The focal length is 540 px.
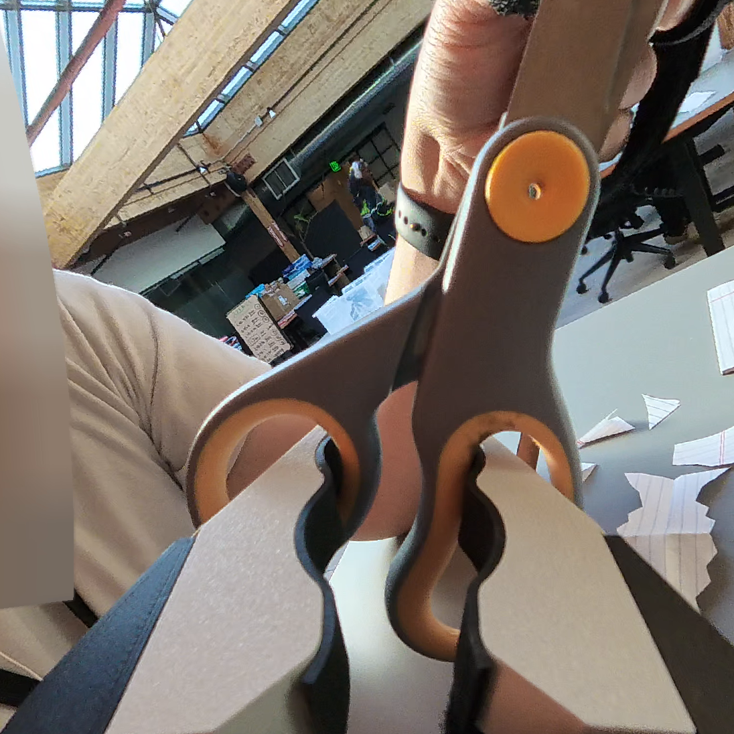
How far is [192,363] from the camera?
0.38m

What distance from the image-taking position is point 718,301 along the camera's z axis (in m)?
0.41

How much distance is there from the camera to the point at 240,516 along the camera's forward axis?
97mm

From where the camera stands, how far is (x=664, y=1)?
10.9 cm

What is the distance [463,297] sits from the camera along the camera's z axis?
0.11 m

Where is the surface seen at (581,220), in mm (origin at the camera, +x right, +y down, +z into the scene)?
(41, -26, 105)

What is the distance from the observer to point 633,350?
429 millimetres

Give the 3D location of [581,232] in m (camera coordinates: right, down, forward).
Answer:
(0.041, -0.024, 0.106)

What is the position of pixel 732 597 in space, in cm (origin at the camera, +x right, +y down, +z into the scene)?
(15.3, 9.6, 19.8)

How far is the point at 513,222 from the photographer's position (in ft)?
0.35

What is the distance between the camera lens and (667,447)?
30.4 cm

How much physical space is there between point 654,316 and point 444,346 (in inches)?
16.31

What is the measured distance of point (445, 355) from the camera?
0.366 feet
